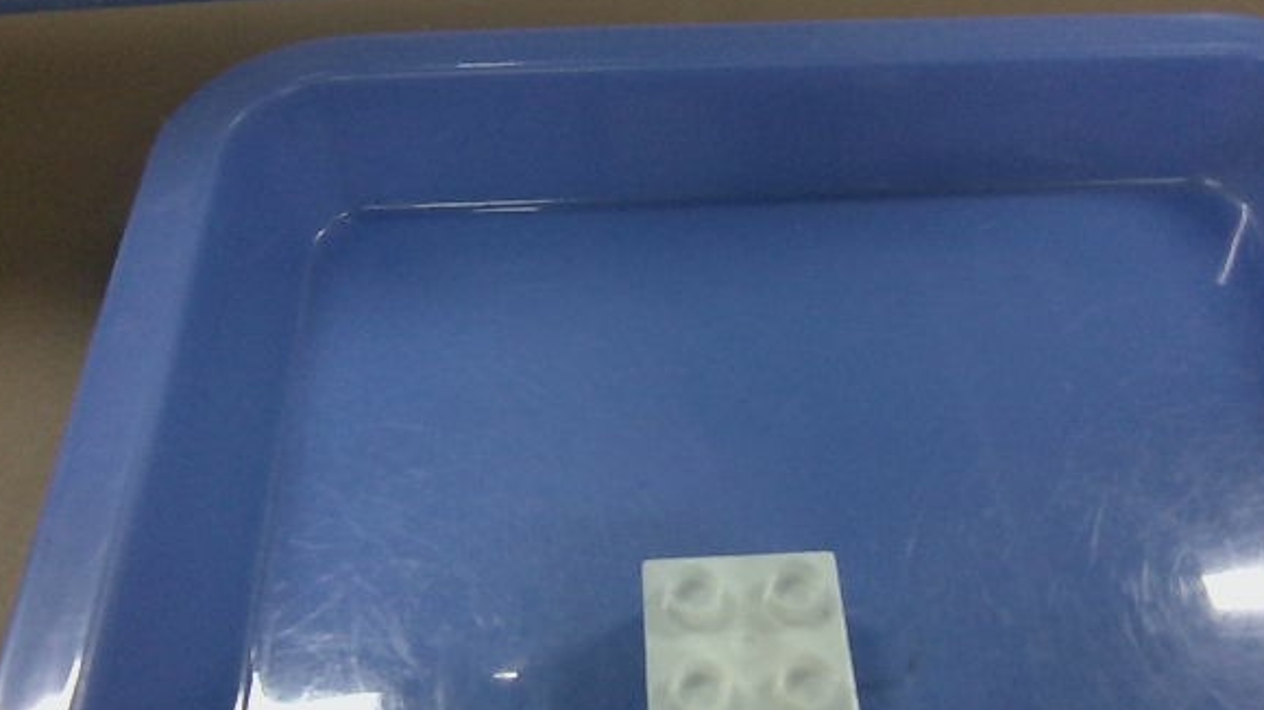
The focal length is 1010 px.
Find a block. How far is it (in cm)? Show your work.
Position in the image: (748, 665)
Edges: (645, 658), (848, 649)
Size in pixels = sqrt((848 - 645)**2 + (658 - 649)**2) = 203 px
Actual size ~ 3.2 cm
Distance = focal length * actual size / size in pixels = 1010 * 3.2 / 203 = 15.9 cm
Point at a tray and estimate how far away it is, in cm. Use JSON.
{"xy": [482, 323], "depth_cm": 22.0}
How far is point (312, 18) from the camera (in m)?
0.279
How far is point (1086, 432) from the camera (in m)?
0.205
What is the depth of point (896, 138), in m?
0.232
